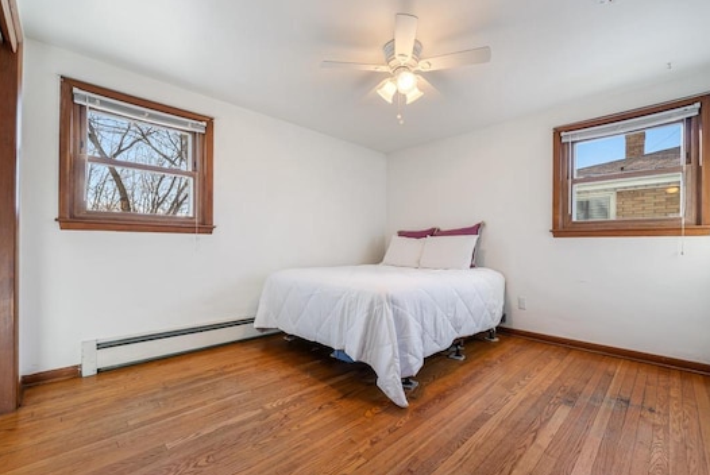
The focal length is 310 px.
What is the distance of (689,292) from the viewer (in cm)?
233

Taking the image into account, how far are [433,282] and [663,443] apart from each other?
1378 millimetres

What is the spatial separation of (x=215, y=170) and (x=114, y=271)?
3.77 feet

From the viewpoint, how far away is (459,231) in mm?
3426

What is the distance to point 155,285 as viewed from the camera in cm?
249

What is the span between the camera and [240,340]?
293cm

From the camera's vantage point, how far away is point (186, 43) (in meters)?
2.09

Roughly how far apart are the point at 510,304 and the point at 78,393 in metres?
3.61

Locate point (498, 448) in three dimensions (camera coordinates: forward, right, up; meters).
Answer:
(1.40, 0.66, -0.97)

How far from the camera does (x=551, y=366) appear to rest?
7.80ft

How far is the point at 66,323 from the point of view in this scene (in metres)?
2.11

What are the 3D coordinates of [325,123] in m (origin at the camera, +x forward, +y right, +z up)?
(3.42, -0.32, 1.25)

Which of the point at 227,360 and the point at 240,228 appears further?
the point at 240,228

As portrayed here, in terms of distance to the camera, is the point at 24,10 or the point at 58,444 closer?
the point at 58,444

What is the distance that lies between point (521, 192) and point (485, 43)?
165 centimetres

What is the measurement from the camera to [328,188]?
379 centimetres

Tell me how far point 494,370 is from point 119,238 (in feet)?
9.86

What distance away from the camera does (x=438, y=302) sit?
86.7 inches

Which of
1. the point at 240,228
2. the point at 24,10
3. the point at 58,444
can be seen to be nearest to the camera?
the point at 58,444

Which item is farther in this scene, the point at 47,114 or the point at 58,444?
the point at 47,114

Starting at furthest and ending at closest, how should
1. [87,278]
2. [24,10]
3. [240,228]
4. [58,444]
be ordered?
[240,228]
[87,278]
[24,10]
[58,444]

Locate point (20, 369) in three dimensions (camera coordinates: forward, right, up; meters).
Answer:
(1.95, -2.14, -0.84)

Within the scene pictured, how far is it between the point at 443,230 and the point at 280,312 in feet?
7.13
